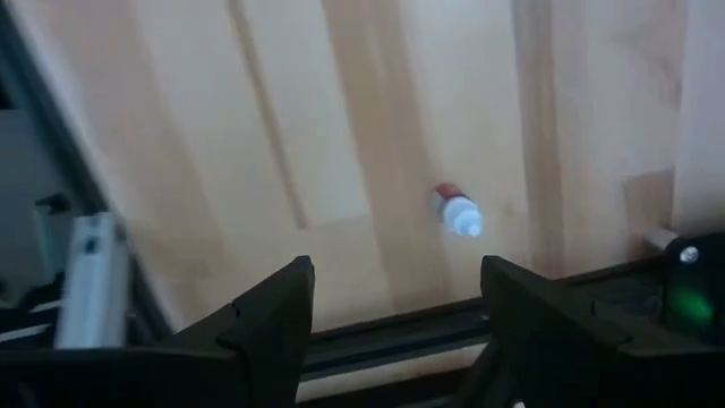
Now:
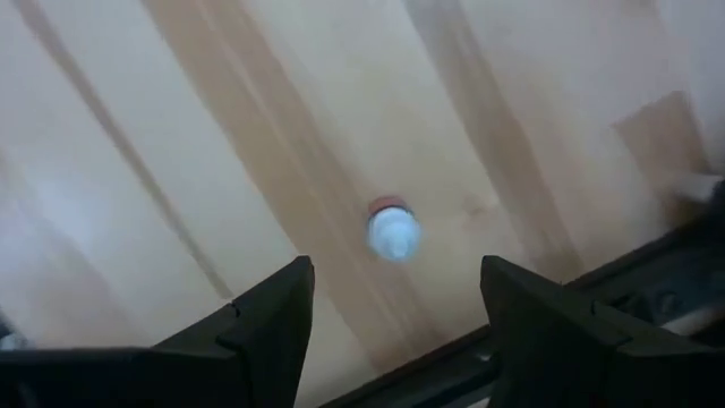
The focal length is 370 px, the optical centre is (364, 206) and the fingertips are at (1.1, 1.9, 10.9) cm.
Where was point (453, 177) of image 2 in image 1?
[503, 183]
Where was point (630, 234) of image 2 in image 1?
[603, 257]
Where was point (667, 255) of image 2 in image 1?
[623, 278]
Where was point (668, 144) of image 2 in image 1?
[651, 203]
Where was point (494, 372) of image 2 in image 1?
[488, 329]
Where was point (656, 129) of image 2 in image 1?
[648, 190]
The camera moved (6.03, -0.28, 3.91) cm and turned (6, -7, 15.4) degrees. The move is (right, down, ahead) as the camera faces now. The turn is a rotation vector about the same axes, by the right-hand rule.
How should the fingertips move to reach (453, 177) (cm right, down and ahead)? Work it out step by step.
Same point in image 1: (503, 183)
Lens distortion: small
With the camera's turn undone = (503, 183) rotated by (-6, 7, -15.4) degrees = (549, 177)
Disparity in x = 549 - 453 = 96 px
Pixels from centre = 549 - 364 = 185 px
Depth = (focal length * move right - pixels from centre * move ahead) / disparity = (370 * 6.03 - 185 * 3.91) / 96 = (2231.1 - 723.35) / 96 = 1507.75 / 96 = 15.7 cm
Right of the camera = (x - centre x) * depth / focal length = (453 - 364) * 15.7 / 370 = 3.8 cm
Down from the camera = (y - centre y) * depth / focal length = (177 - 206) * 15.7 / 370 = -1.2 cm
Offset = (right, down, depth) - fingertips = (3.8, -1.2, 15.7) - (1.1, 1.9, 10.9) = (2.7, -3.1, 4.8) cm
Between the fingers? no
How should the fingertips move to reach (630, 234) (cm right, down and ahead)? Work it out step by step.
Same point in image 1: (603, 257)
Lens distortion: small
With the camera's turn undone = (603, 257) rotated by (-6, 7, -15.4) degrees = (687, 224)
Disparity in x = 687 - 630 = 57 px
Pixels from centre = 687 - 364 = 323 px
Depth = (focal length * move right - pixels from centre * move ahead) / disparity = (370 * 6.03 - 323 * 3.91) / 57 = (2231.1 - 1262.93) / 57 = 968.17 / 57 = 17.0 cm
Right of the camera ≈ 12.4 cm
Down from the camera ≈ 1.3 cm
Offset = (right, down, depth) - fingertips = (12.4, 1.3, 17.0) - (1.1, 1.9, 10.9) = (11.3, -0.6, 6.1) cm
Between the fingers? no
